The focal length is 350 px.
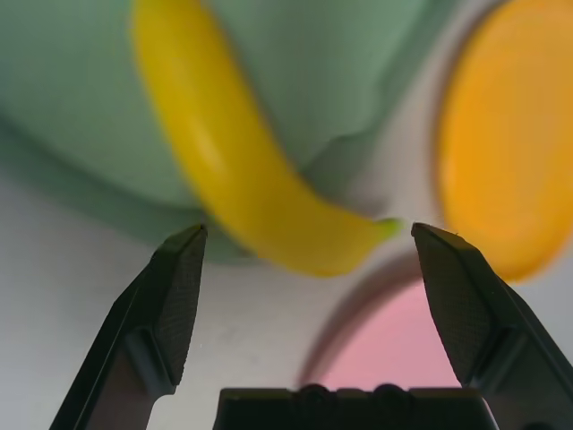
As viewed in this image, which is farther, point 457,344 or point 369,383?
point 369,383

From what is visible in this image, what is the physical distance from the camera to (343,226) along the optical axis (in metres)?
0.173

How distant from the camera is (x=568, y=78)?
0.861ft

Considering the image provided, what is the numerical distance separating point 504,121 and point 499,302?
20.6 centimetres

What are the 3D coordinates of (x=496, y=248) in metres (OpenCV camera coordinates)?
(0.155, 0.025, 0.252)

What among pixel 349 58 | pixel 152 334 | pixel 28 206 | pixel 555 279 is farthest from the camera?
pixel 555 279

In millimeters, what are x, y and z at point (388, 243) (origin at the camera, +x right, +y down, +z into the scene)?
(65, 18, 215)

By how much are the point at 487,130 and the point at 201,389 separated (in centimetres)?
23.6

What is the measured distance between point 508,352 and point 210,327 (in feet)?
0.436

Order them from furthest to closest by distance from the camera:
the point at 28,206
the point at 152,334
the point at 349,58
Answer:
the point at 349,58 > the point at 28,206 > the point at 152,334

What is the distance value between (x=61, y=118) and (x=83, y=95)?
1.3 cm

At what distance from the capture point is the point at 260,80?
0.541 ft

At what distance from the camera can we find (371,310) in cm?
21.6

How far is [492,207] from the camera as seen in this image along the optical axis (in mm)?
245

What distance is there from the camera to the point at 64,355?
5.90 inches

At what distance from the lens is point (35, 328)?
14.5cm

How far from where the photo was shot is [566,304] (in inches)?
12.79

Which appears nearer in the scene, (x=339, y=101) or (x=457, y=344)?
(x=457, y=344)

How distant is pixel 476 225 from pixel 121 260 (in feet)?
0.727

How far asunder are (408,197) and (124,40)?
0.564ft

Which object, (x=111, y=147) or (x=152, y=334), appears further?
(x=111, y=147)

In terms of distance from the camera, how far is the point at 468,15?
0.710ft

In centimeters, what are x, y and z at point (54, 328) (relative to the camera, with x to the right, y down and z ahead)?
(-9.6, 4.8, 14.7)
